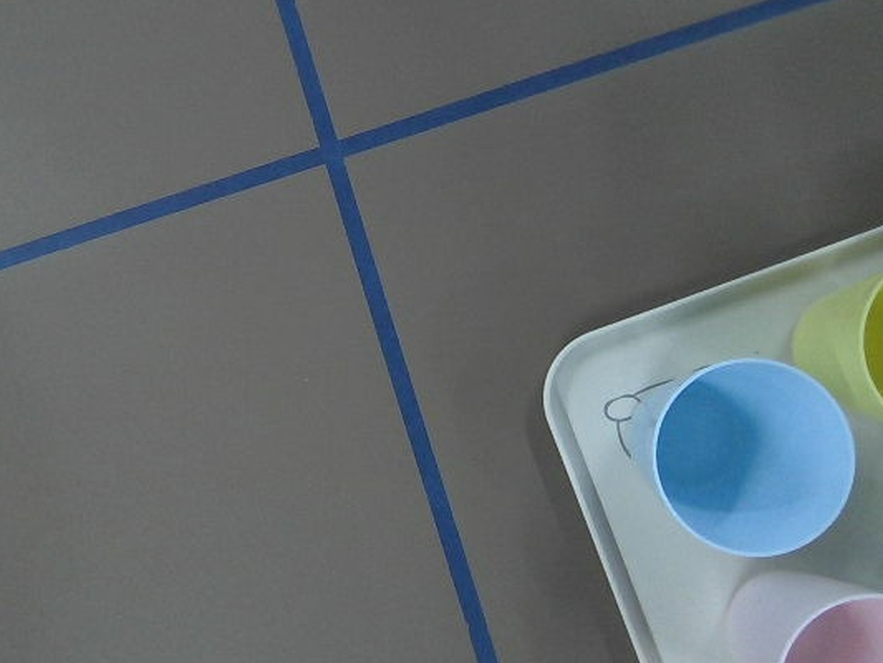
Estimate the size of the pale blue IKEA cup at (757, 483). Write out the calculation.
Physical size ≈ 8.4 cm
Edges: (711, 367), (784, 552)
Size in pixels = sqrt((784 - 711)^2 + (552 - 367)^2) = 199 px
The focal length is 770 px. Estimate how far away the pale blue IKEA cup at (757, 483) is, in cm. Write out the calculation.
Distance from the camera = focal length * physical size / size in pixels = 770 * 8.4 / 199 = 32.5 cm
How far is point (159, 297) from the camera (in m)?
0.415
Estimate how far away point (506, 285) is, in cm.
39.9
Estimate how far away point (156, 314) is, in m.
0.414
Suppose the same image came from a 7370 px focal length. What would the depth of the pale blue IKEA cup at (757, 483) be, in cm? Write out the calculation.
Distance from the camera = focal length * physical size / size in pixels = 7370 * 8.4 / 199 = 311.1 cm
